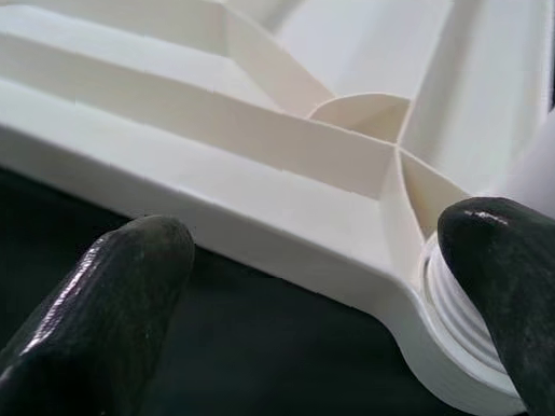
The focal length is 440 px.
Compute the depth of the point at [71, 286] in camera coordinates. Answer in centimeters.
6.5
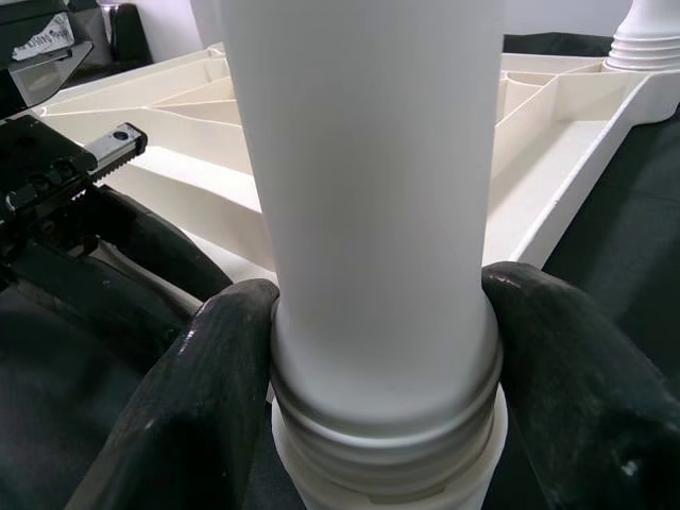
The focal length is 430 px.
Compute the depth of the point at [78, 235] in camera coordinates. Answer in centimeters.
16.5
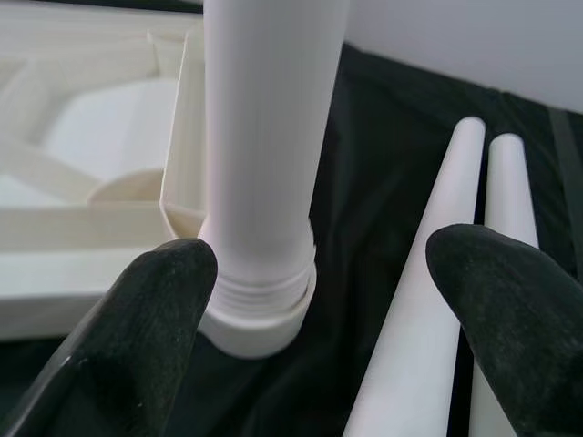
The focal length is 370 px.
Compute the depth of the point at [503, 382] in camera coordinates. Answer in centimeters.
7.2
